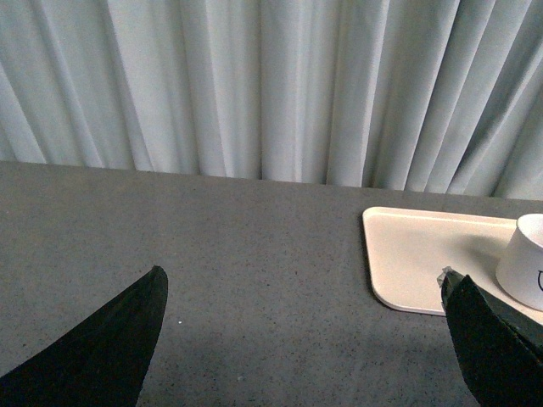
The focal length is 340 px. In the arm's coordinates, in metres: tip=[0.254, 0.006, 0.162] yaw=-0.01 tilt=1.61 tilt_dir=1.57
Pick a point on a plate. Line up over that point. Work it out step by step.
Plate: pixel (424, 254)
Where the gripper would land: below the image
Error right in the image ≈ 0.218 m
Error up in the image ≈ 0.318 m
Image right, in the arm's axes = (cos(yaw), sin(yaw)) = (cos(-0.01), sin(-0.01)) = (1.000, -0.010)
Image up, in the arm's axes = (-sin(yaw), cos(yaw)) = (0.010, 1.000)
Move = error right · image right + error up · image up = 0.218 · (1.000, -0.010) + 0.318 · (0.010, 1.000) = (0.221, 0.316) m
New position = tip + move = (0.254, 0.006) + (0.221, 0.316) = (0.475, 0.322) m
Length of the move = √(0.221² + 0.316²) = 0.386 m
Lined up before the move (within 0.02 m)? 0.386 ≥ 0.02, so no
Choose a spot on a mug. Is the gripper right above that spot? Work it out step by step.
Mug: pixel (523, 258)
Where the gripper would land: below the image
Error right in the image ≈ 0.277 m
Error up in the image ≈ 0.226 m
Image right, in the arm's axes = (cos(yaw), sin(yaw)) = (cos(-0.01), sin(-0.01)) = (1.000, -0.010)
Image up, in the arm's axes = (-sin(yaw), cos(yaw)) = (0.010, 1.000)
Move = error right · image right + error up · image up = 0.277 · (1.000, -0.010) + 0.226 · (0.010, 1.000) = (0.279, 0.223) m
New position = tip + move = (0.254, 0.006) + (0.279, 0.223) = (0.533, 0.229) m
Length of the move = √(0.279² + 0.223²) = 0.357 m
Lined up (within 0.02 m)? 0.357 ≥ 0.02, so no
